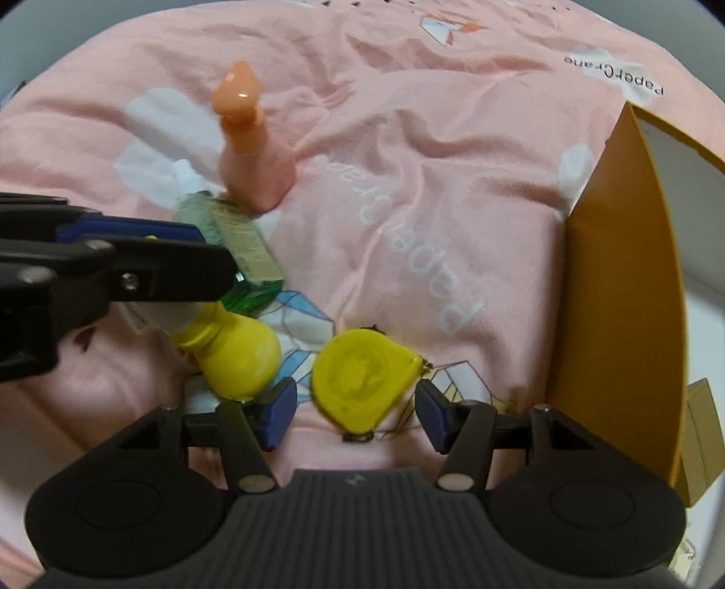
> What's the as-the-crow-flies distance from the orange box at (621,295) to the bed at (431,204)? Round it.
0.13 m
> The bed at (431,204) farther than the orange box at (621,295) by? Round it.
0.09 m
> Judging from the image, how far is the yellow tape measure at (362,376) from the spot at pixel (500,113)? Round it.
0.23 m
> How far from the camera would you say the spot at pixel (530,572) is? Round it.
0.03 m
> Which one is less deep in the scene, the yellow tape measure at (362,376) or the spot at pixel (268,371)?
the spot at pixel (268,371)
> Need depth of the spot at pixel (325,70) from the camera. Round it.
0.25 m
> Which would the camera see as farther away: the spot at pixel (108,385) or the spot at pixel (261,274)?
the spot at pixel (261,274)
